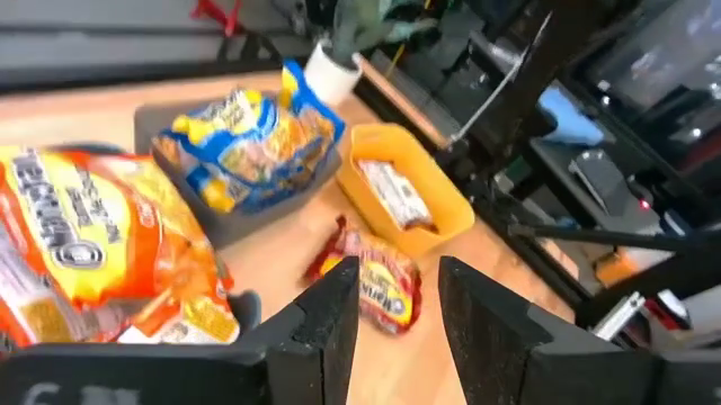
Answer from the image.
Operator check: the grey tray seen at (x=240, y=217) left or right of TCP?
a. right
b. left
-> b
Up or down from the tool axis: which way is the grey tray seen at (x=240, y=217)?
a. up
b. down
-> b
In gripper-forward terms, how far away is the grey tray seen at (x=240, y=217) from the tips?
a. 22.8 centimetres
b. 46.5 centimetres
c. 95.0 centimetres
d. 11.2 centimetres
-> a
